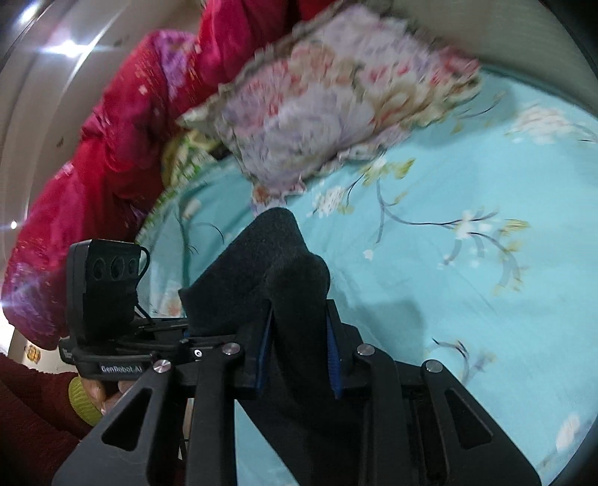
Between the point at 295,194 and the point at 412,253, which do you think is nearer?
the point at 412,253

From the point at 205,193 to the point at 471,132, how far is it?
0.411m

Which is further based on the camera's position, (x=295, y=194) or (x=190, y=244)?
(x=190, y=244)

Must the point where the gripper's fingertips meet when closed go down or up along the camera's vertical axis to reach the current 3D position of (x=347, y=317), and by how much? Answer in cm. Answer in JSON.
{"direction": "down", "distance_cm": 3.1}

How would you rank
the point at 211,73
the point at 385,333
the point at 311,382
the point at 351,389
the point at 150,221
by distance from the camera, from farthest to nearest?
the point at 150,221, the point at 211,73, the point at 385,333, the point at 311,382, the point at 351,389

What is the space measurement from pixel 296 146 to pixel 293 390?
0.293 metres

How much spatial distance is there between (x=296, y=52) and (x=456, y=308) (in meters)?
0.370

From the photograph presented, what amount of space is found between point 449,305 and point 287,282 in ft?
0.462

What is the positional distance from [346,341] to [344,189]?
23.2 cm

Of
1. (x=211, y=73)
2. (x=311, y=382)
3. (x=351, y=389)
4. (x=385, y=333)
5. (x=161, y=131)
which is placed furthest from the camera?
(x=161, y=131)

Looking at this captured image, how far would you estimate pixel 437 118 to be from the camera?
217 mm

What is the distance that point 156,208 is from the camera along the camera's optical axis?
1.334 ft

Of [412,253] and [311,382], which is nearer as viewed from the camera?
[311,382]

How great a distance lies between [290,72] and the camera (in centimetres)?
25.9

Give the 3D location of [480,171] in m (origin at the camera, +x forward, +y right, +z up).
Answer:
(0.164, 0.180, 0.076)

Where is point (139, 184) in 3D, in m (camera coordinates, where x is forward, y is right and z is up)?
(0.354, -0.301, 0.122)

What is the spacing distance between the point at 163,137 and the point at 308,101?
0.289 m

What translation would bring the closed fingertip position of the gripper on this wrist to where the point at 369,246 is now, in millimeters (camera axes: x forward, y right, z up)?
(101, 73, 39)

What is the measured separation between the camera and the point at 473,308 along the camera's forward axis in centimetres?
13.8

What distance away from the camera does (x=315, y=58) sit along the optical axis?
239 mm

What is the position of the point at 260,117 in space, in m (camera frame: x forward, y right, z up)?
(0.302, -0.055, 0.196)

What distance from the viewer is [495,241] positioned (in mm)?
141

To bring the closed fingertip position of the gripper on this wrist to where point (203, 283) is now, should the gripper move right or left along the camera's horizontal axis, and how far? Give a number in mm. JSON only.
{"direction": "left", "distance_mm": 62}

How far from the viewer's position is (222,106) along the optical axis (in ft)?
0.989

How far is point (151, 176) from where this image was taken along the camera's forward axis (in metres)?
0.373

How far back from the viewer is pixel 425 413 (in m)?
0.049

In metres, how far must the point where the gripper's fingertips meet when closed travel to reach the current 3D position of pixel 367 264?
0.119
